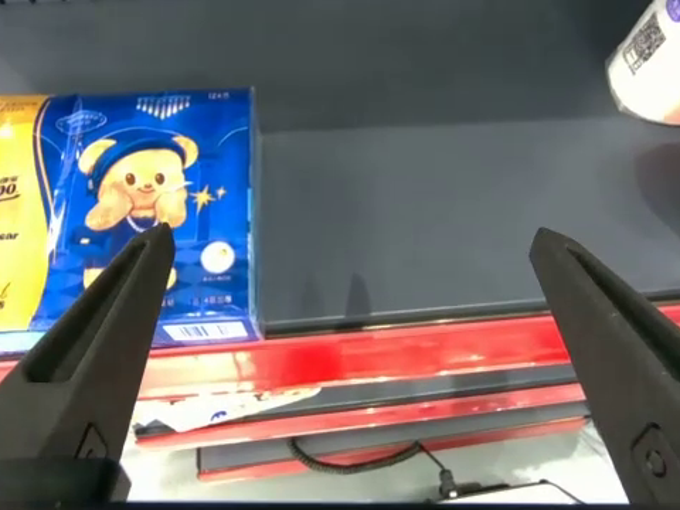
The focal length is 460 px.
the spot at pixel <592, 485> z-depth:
111.8 cm.
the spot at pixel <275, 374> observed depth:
28.6 cm.
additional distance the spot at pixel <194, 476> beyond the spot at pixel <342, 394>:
33.6 cm.
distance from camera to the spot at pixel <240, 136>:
27.1 cm.
